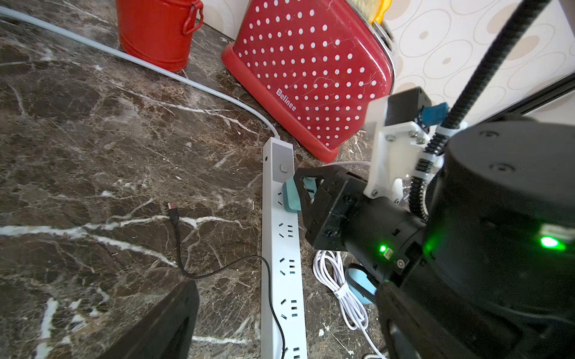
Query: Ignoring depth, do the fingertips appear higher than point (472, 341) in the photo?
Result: Yes.
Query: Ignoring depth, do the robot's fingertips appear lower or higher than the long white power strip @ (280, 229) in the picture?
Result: Lower.
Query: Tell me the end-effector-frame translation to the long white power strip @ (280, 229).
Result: Left 6 millimetres, down 87 millimetres, forward 145 millimetres.
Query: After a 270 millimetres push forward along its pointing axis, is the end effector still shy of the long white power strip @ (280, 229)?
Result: No.
